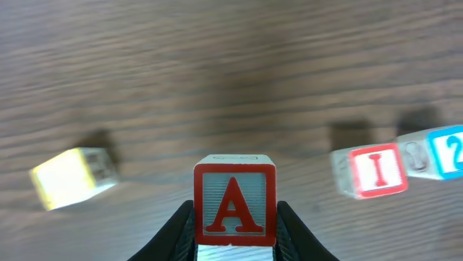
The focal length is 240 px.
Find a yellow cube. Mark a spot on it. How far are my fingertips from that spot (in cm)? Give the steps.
Where the fingertips would meet: pixel (231, 214), depth ≈ 9.5 cm
Yellow cube: pixel (69, 177), depth ≈ 14.9 cm
Forward = object depth - fingertip depth = 14.9 - 9.5 = 5.4 cm
Right of the fingertips ≈ -10.4 cm
Down from the fingertips ≈ -0.4 cm
Total distance = sqrt(forward^2 + right^2 + down^2) = sqrt(5.4^2 + (-10.4)^2 + (-0.4)^2) = 11.7 cm
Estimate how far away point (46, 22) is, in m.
0.20
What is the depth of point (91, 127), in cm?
18.4
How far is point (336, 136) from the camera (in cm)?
17.5
